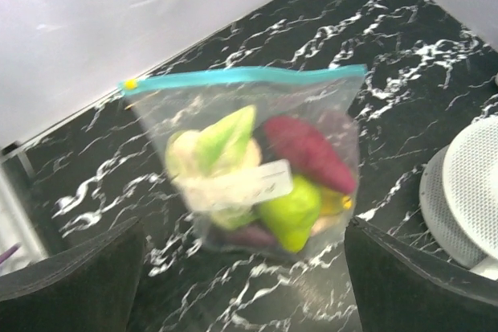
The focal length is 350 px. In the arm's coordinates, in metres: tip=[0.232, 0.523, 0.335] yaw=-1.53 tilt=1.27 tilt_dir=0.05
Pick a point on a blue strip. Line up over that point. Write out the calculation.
Blue strip: pixel (244, 74)
Going straight down, the gripper lands at: (256, 291)
Offset right in the picture: about -0.004 m
Offset up in the picture: about 0.171 m
Picture right, in the arm's axes = (cos(yaw), sin(yaw)) = (cos(-1.53), sin(-1.53)) = (0.041, -0.999)
Picture up, in the arm's axes = (-sin(yaw), cos(yaw)) = (0.999, 0.041)
Move = offset right * picture right + offset up * picture up = -0.004 * (0.041, -0.999) + 0.171 * (0.999, 0.041) = (0.171, 0.011) m
Goal = tip + move = (0.232, 0.523) + (0.171, 0.011) = (0.403, 0.534) m
Length of the move = sqrt(0.171^2 + 0.011^2) = 0.171 m
Lined up to begin with (within 0.02 m)? 0.171 >= 0.02, so no
